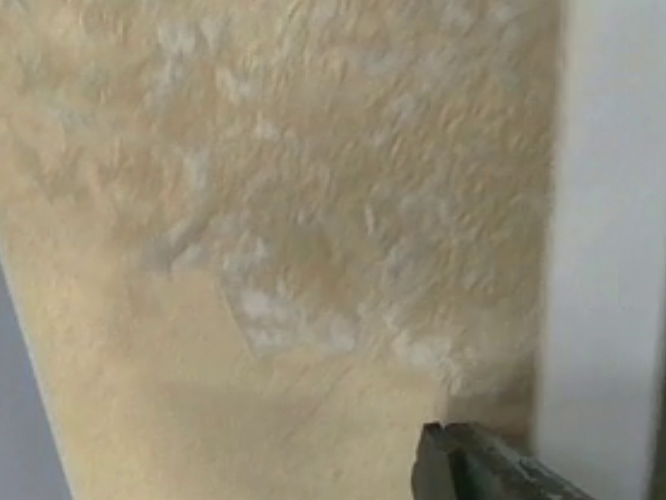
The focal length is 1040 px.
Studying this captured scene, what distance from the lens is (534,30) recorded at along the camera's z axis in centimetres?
12.8

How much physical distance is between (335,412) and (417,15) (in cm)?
6.2

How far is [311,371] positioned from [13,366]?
0.080 meters

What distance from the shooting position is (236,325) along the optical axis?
16.6 centimetres

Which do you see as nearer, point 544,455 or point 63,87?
point 544,455

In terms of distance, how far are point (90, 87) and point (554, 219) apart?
0.078 metres

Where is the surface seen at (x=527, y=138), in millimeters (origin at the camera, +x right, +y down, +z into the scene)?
(24, -14, 133)

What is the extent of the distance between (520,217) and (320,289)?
34 millimetres

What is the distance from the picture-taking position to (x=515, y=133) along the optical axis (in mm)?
133

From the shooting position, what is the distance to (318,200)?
15.1 centimetres

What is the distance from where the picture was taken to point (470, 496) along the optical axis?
0.436 feet

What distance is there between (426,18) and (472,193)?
2.3 centimetres

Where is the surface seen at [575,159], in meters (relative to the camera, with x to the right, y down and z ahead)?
(0.029, -0.011, 0.128)

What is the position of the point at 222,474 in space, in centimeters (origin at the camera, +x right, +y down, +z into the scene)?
(-1.9, 3.9, 17.8)

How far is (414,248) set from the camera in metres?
0.146

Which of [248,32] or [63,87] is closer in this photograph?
[248,32]

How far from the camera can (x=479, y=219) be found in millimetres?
139

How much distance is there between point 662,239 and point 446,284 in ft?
0.103

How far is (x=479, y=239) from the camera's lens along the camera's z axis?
5.52 inches

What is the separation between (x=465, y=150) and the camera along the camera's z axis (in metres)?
0.137
